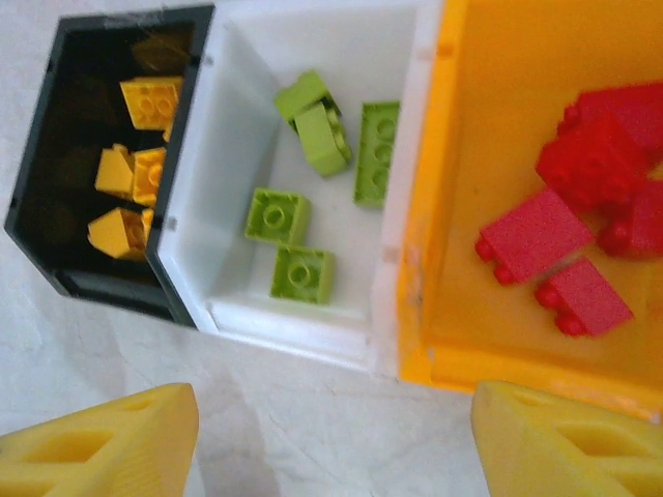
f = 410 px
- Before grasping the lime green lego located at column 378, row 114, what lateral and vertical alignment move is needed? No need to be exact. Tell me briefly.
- 3 cm right and 4 cm up.
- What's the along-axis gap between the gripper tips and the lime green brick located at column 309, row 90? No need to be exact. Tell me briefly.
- The lime green brick located at column 309, row 90: 19 cm.
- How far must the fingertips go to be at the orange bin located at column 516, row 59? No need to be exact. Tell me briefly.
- Close to 18 cm.
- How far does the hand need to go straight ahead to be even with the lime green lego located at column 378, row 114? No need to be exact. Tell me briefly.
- Approximately 19 cm.
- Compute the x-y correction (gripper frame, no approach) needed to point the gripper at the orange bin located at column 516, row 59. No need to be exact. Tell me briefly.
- Move the gripper 9 cm right and 7 cm up.
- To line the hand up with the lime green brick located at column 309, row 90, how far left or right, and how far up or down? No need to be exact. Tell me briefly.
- Roughly 1 cm left and 5 cm up.
